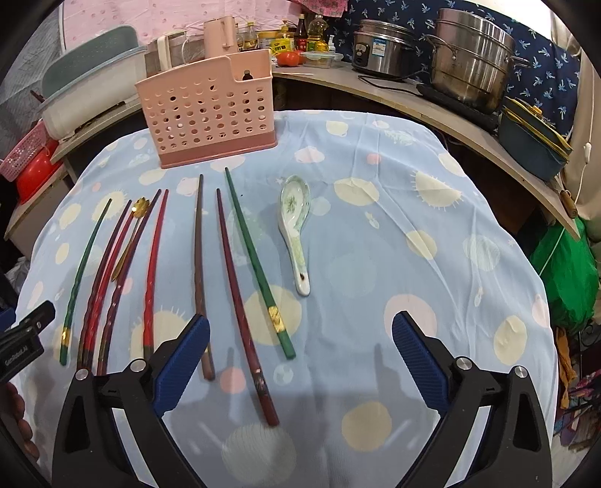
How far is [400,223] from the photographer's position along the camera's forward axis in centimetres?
22.1

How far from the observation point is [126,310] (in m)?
0.161

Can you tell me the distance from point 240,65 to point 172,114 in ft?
0.396

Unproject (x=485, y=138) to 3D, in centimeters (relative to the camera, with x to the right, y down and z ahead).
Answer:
(47.4, -29.6, 40.9)

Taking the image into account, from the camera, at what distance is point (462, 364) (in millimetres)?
62

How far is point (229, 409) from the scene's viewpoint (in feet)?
0.409

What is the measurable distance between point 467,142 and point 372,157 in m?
0.317

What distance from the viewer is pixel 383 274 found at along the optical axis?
7.40 inches

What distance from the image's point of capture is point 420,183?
25.5cm

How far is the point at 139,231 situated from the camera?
0.216 meters

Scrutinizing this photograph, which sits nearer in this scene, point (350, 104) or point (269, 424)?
point (269, 424)

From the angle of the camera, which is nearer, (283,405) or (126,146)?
(283,405)

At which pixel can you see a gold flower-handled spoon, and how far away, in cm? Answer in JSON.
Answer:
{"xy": [131, 233], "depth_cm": 21.7}

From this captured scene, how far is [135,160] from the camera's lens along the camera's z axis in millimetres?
319

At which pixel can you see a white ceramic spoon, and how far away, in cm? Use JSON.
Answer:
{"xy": [295, 229], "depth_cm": 21.7}

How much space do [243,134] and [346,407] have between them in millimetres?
331

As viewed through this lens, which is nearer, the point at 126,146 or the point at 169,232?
the point at 169,232

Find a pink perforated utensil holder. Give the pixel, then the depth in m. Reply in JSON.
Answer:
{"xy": [204, 112], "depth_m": 0.248}

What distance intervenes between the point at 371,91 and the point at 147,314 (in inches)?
27.24

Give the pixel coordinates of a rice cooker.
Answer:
[387, 49]

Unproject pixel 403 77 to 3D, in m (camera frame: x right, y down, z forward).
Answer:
(0.413, -0.715, 0.684)
